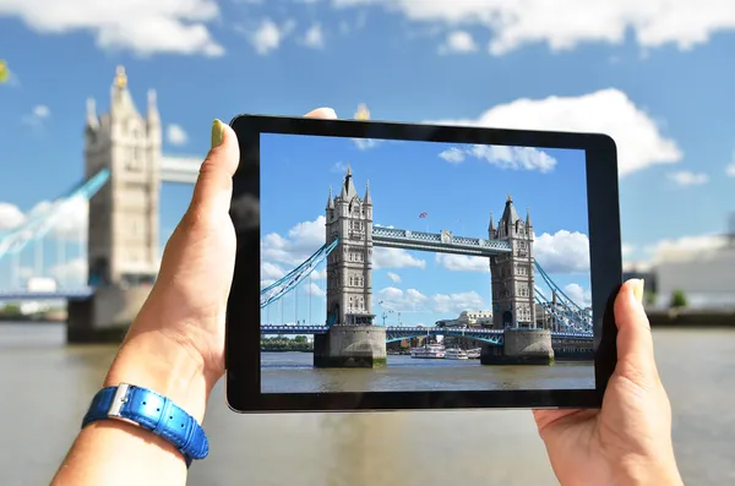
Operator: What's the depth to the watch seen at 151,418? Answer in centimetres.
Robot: 62.7cm
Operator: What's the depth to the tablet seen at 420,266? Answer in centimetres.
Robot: 79.9cm
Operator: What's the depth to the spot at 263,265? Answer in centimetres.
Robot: 73.4cm
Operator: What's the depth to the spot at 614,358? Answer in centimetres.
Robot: 77.5cm
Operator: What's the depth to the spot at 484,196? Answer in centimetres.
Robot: 79.0cm
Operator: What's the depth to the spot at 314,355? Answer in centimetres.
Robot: 75.3cm
